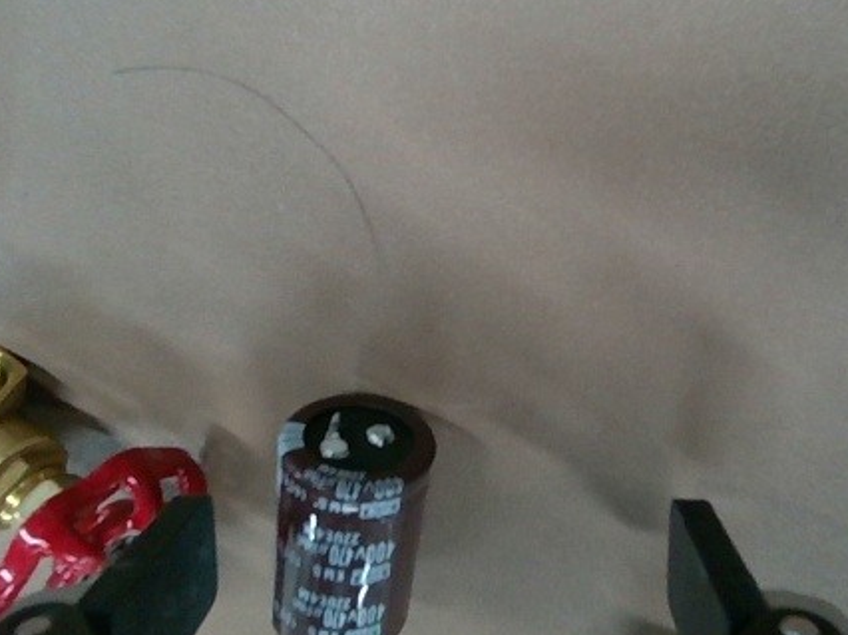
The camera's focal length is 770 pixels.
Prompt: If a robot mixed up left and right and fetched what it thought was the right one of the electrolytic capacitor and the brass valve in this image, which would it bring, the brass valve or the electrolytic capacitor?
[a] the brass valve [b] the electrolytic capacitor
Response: a

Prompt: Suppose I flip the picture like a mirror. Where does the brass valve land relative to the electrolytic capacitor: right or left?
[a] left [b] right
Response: b

